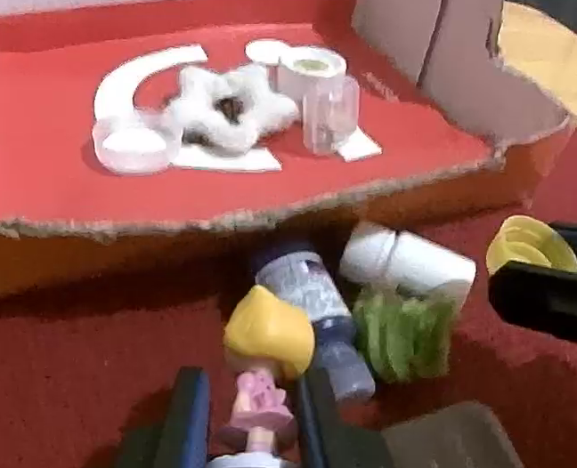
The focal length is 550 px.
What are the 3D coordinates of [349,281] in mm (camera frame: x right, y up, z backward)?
(23, -18, -205)

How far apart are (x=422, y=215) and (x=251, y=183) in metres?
0.07

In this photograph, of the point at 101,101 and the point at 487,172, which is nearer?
the point at 487,172

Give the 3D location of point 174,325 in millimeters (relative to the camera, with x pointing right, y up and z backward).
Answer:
(-39, -31, -182)

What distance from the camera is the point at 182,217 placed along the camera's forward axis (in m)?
0.21

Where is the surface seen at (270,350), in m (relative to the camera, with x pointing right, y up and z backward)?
(-0.004, -0.025, -0.117)

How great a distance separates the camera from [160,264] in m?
0.19

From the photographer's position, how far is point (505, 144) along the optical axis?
199mm

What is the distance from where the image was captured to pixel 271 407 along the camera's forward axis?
10.7 cm

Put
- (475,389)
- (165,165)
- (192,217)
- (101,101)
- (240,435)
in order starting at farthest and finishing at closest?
(101,101), (165,165), (192,217), (475,389), (240,435)

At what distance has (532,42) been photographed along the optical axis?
496 mm

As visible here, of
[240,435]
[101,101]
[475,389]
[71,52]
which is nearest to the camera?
[240,435]

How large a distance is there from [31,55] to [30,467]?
0.26m

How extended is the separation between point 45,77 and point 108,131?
85mm

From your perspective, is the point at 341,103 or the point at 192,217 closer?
the point at 192,217

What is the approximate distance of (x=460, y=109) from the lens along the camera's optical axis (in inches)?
12.26

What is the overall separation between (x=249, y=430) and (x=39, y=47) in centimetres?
29.1

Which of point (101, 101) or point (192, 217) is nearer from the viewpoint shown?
point (192, 217)

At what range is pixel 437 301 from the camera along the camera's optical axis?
0.18m

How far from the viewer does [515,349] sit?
0.20m

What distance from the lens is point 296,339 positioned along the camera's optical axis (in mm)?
120

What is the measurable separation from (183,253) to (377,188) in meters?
0.07

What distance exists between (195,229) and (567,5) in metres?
0.92
